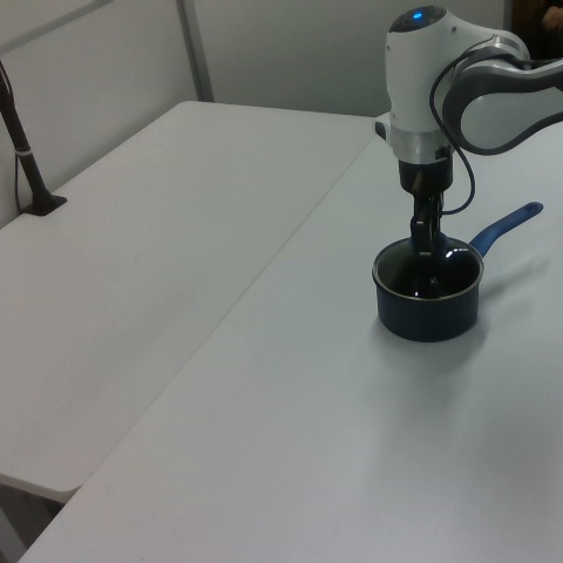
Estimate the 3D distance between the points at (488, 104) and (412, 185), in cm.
21.4
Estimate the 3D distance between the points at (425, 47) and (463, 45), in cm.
5.0
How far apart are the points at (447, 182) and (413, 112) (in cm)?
12.1
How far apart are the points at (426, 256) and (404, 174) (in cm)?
13.2
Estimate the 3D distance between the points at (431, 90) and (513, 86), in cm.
12.6
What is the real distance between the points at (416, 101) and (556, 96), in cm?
17.8
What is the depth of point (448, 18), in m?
0.84
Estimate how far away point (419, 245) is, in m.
1.00
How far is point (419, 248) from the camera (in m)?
1.00
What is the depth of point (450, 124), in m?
0.81
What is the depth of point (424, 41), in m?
0.83
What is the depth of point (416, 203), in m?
0.98
